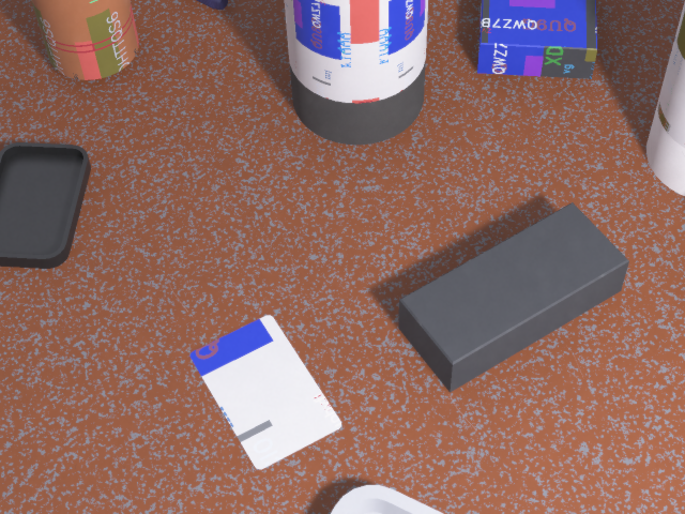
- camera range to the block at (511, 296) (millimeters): 700
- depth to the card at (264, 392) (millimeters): 705
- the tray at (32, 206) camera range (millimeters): 783
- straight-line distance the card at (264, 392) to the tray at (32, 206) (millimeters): 202
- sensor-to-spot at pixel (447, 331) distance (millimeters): 688
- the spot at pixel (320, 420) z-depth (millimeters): 694
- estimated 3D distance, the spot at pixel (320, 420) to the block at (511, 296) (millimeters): 127
